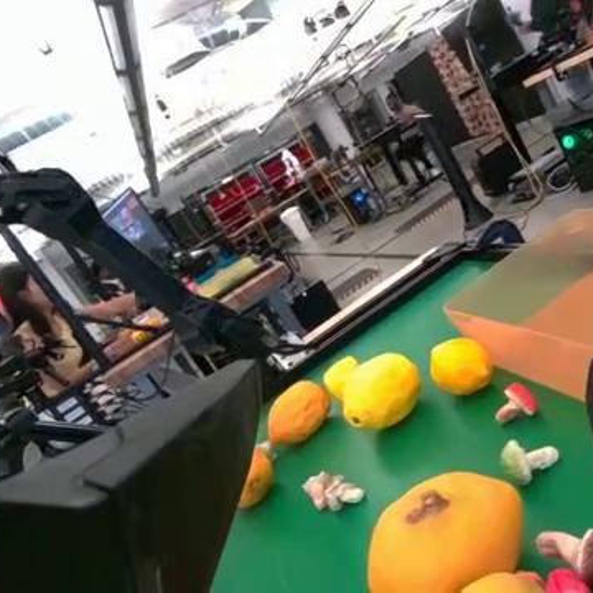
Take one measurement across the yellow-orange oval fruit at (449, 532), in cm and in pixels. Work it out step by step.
Physical size ≈ 7.9 cm
Edges: (373, 532), (521, 532)
Apparent size = 521 - 373 = 148 px
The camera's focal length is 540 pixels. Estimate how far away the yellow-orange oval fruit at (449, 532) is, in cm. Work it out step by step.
Distance = focal length · physical size / apparent size = 540 · 7.9 / 148 = 28.8 cm
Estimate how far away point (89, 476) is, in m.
0.063
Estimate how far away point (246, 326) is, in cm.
75.7
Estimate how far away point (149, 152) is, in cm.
480.6
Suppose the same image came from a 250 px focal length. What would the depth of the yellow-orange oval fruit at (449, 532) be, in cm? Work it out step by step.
Distance = focal length · physical size / apparent size = 250 · 7.9 / 148 = 13.3 cm
